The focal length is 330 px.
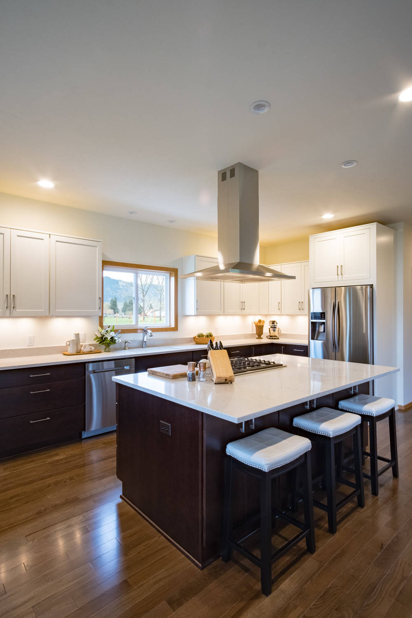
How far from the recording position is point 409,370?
497cm

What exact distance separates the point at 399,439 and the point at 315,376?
6.21 ft

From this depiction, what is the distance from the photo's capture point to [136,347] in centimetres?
471

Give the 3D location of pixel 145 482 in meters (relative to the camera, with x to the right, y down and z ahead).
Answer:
(-0.41, 1.18, 2.27)

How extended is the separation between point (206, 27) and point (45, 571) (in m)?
2.86

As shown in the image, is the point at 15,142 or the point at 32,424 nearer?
the point at 15,142

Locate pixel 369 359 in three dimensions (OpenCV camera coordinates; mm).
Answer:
(2091, 646, 4273)

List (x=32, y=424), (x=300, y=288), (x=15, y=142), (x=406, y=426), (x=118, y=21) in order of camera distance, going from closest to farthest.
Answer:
(x=118, y=21) < (x=15, y=142) < (x=32, y=424) < (x=406, y=426) < (x=300, y=288)

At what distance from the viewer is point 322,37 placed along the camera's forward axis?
5.19ft

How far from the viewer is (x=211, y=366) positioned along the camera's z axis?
7.87 ft

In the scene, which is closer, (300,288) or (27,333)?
(27,333)

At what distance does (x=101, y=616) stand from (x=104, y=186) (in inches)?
132

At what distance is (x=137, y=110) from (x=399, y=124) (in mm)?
1785

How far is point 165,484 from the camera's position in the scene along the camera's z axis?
82.1 inches

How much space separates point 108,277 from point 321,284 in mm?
3078

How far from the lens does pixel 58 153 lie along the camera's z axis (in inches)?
107

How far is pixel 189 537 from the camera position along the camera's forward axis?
1.90 m

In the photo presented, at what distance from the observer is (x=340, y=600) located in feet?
5.30

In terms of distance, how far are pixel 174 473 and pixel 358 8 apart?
2.50 meters

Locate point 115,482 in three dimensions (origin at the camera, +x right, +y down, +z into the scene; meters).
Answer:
(-0.75, 1.43, 2.76)

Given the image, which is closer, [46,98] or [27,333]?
[46,98]

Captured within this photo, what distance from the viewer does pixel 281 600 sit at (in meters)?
1.62

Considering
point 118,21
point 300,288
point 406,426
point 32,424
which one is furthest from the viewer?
point 300,288
